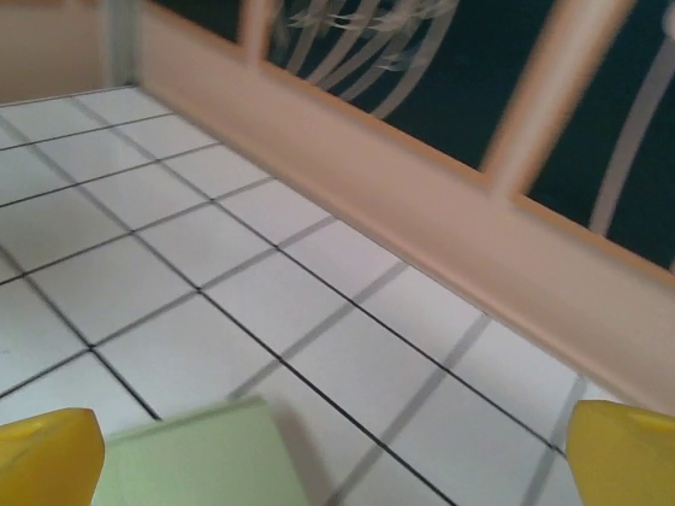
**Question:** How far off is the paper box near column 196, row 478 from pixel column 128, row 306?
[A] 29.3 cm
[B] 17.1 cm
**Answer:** [B]

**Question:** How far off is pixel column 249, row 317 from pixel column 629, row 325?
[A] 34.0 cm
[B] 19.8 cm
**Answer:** [A]

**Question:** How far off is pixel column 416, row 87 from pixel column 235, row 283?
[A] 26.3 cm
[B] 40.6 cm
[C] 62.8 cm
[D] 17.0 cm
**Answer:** [A]

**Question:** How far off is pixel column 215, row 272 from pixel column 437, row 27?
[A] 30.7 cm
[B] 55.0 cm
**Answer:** [A]

